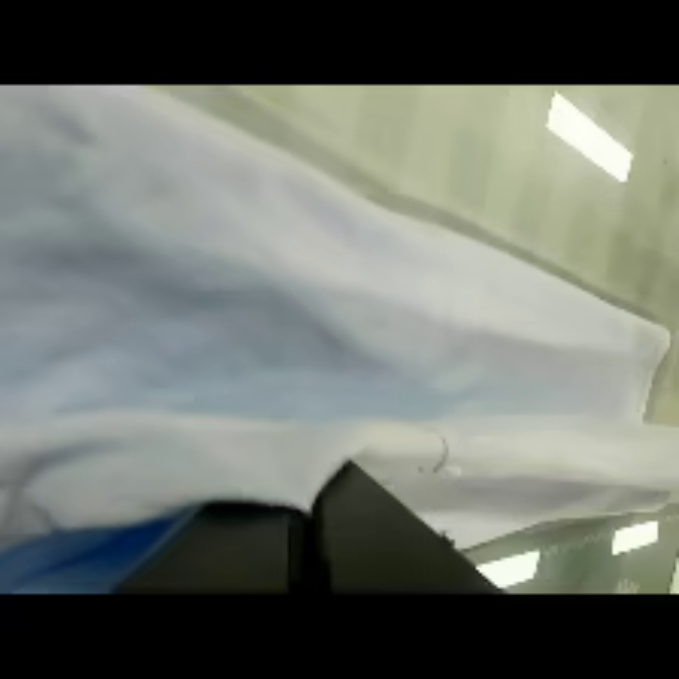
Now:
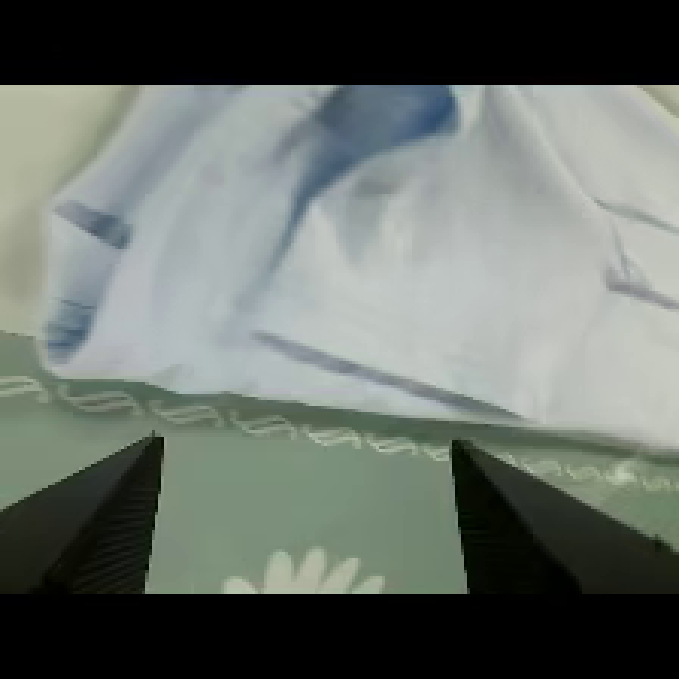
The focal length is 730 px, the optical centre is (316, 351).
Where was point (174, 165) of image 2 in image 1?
out of view
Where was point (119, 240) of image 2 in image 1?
out of view
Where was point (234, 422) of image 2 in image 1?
out of view
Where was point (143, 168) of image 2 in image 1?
out of view
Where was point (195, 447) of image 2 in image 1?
out of view
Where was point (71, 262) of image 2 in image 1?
out of view
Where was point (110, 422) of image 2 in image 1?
out of view
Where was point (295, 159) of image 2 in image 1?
out of view
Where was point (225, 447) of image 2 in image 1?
out of view
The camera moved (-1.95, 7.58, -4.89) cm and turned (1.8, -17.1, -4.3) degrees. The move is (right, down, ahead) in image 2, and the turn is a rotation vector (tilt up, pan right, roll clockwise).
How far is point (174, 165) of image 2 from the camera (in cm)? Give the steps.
In image 1: out of view, so can't triangulate
Depth by eye ≈ 26.6 cm
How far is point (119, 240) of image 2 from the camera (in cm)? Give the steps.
In image 1: out of view, so can't triangulate
Depth by eye ≈ 25.8 cm
